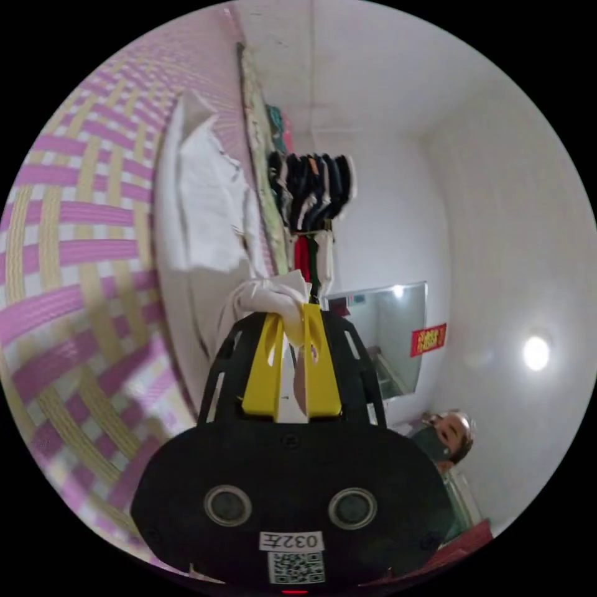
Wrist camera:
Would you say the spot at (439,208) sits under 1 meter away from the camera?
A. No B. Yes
A.
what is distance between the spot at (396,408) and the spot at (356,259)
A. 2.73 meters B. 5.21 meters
A.
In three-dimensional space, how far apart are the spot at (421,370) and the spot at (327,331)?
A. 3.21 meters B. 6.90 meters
A.
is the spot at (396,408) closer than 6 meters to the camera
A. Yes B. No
A.
